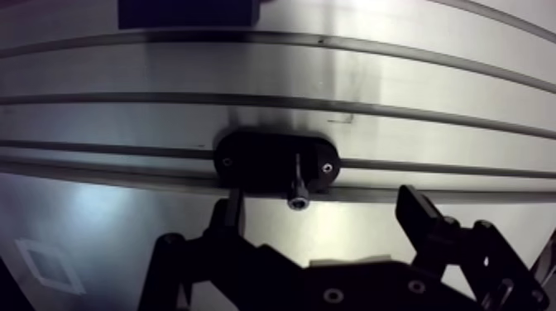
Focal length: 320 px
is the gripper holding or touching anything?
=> no, there's nothing between its fingers.
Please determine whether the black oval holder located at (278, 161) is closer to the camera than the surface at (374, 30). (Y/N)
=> N
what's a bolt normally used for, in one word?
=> fastening
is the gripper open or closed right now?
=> it's open
